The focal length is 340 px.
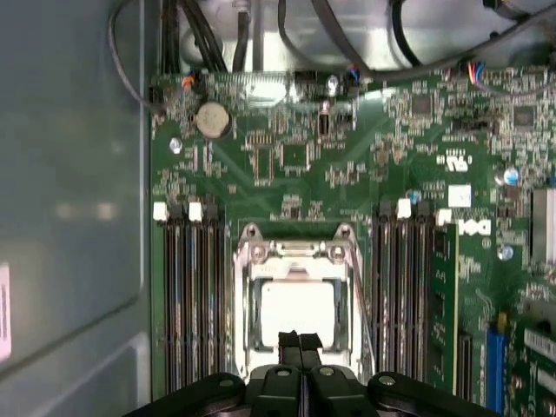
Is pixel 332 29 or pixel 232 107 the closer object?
pixel 332 29

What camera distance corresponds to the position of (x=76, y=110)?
0.15 meters

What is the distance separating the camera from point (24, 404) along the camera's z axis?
0.386 feet

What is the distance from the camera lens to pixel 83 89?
150 mm

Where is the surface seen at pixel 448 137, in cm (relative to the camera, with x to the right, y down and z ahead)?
(9.9, -4.4, 19.9)

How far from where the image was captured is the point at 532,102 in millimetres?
195

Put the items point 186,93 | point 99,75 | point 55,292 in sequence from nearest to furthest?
point 55,292
point 99,75
point 186,93

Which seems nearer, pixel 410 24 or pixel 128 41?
pixel 128 41

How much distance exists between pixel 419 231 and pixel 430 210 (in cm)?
1.4

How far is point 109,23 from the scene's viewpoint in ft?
0.55

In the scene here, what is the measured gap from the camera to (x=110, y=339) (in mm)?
171

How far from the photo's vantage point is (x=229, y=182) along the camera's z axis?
0.680 ft

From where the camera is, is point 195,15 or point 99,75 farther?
point 195,15

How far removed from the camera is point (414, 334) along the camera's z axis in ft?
0.66

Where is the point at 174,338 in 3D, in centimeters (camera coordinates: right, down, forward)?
(-6.3, 7.6, 20.9)

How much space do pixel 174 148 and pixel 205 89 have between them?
4.1cm

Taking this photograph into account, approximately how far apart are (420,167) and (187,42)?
16.7 centimetres

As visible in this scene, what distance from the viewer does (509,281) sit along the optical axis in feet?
0.65

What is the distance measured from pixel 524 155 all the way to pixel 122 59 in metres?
0.23

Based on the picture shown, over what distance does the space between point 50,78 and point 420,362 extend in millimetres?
231

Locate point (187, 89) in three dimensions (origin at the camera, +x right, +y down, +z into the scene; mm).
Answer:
(-51, -69, 191)

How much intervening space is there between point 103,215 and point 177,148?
6.3 centimetres

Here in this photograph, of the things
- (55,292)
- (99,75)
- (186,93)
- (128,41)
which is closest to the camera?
(55,292)
